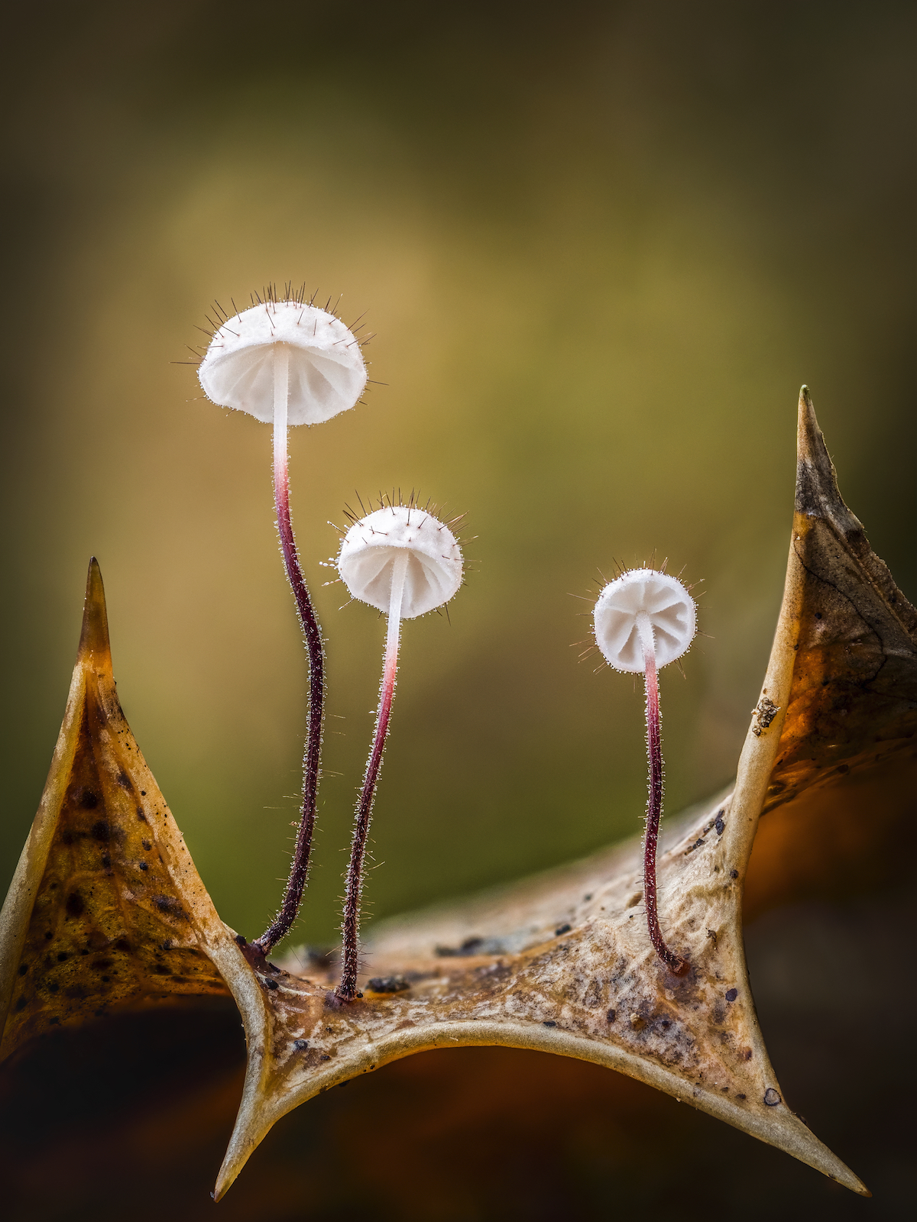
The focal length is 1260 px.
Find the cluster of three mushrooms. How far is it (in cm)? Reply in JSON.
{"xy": [400, 580], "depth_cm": 3.3}
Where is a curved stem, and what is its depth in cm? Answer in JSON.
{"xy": [313, 657], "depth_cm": 3.3}
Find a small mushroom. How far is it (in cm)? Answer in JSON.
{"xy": [281, 396], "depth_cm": 3.4}
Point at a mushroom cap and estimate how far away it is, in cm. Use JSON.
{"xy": [307, 368], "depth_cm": 3.6}
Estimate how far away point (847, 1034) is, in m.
0.033
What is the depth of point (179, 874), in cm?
3.0
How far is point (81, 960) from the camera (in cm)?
3.0
